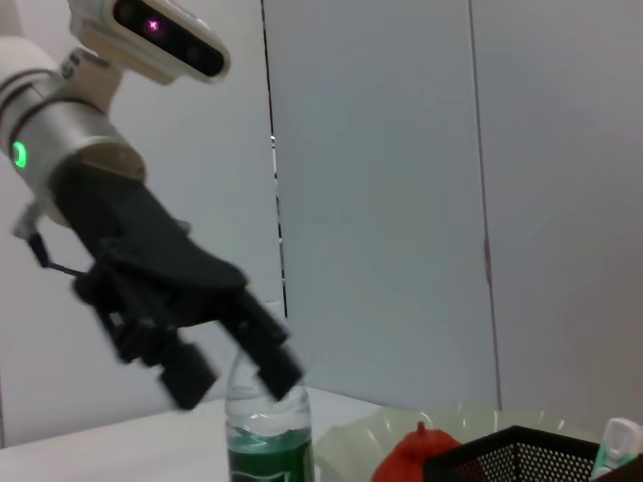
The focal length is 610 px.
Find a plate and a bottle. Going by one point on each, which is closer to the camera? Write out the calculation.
Plate: at (351, 442), depth ≈ 51.7 cm
Bottle: at (267, 442), depth ≈ 40.0 cm
Compare the depths: 40.0 < 51.7
Closer: bottle
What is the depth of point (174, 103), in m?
0.897
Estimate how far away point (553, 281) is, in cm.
59.0
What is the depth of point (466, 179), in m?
0.665
